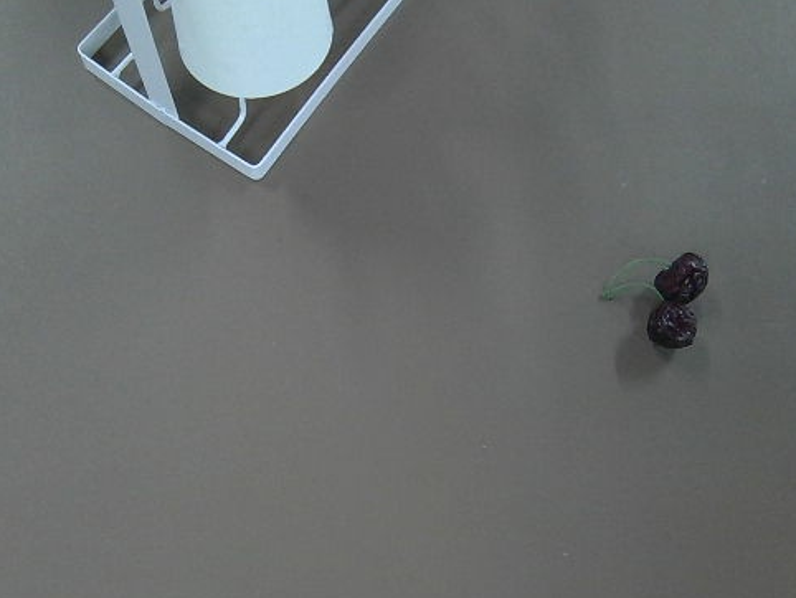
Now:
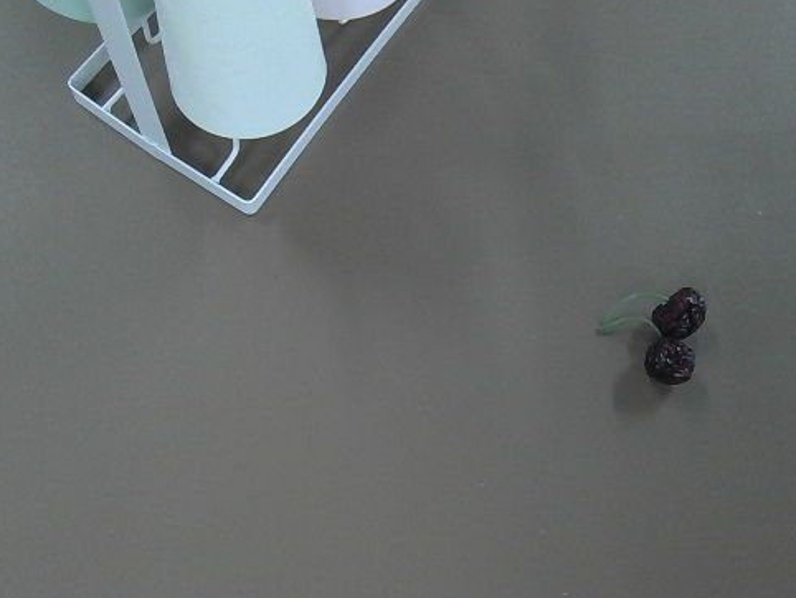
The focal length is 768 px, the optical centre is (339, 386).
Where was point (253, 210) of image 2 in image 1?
[259, 175]
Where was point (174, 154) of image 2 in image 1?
[181, 119]
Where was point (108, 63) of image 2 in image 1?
[118, 29]
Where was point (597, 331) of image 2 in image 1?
[599, 296]
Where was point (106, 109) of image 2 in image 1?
[115, 75]
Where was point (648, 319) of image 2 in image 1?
[650, 284]
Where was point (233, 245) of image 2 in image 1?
[240, 209]
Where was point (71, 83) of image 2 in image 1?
[81, 49]
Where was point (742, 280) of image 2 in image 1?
[744, 247]
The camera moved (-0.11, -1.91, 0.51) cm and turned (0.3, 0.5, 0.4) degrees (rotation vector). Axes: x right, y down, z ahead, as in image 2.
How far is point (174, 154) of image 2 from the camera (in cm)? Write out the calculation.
In image 1: (181, 119)
Lens distortion: small
Corrected for the turn = (181, 119) rotated by (-0.3, -0.5, -0.4) degrees = (172, 124)
Parallax in y = 124 - 154 = -30 px
Pixels from centre = 124 - 386 = -262 px
Depth = (focal length * move down - pixels from centre * move ahead) / parallax = (768 * (-1.91) - (-262) * 0.51) / (-30) = (-1466.88 - (-133.62)) / (-30) = -1333.26 / (-30) = 44.4 cm
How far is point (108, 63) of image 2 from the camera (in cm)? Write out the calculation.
In image 1: (118, 29)
Lens distortion: small
Corrected for the turn = (118, 29) rotated by (-0.3, -0.5, -0.4) degrees = (109, 35)
Parallax in y = 35 - 63 = -28 px
Pixels from centre = 35 - 386 = -351 px
Depth = (focal length * move down - pixels from centre * move ahead) / parallax = (768 * (-1.91) - (-351) * 0.51) / (-28) = (-1466.88 - (-179.01)) / (-28) = -1287.87 / (-28) = 46.0 cm
